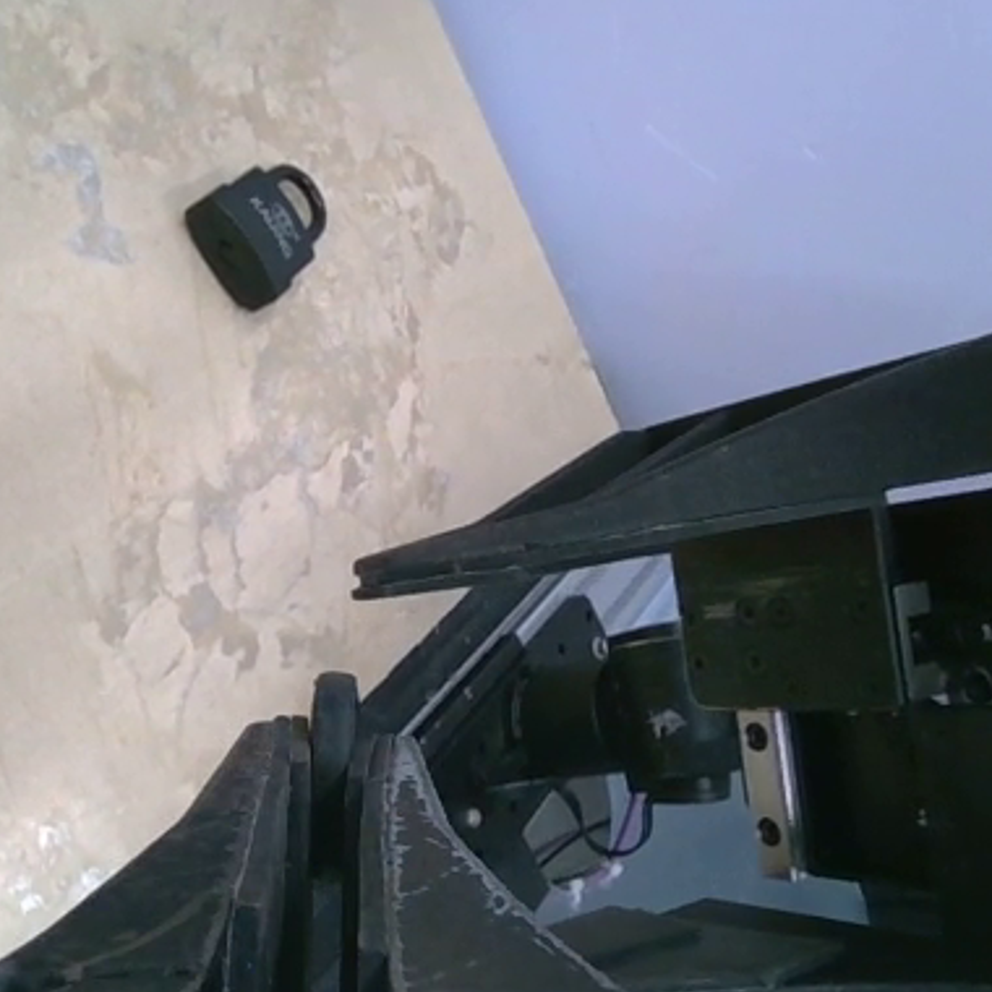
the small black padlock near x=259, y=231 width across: 0.051 m
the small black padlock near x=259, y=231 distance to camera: 0.525 m
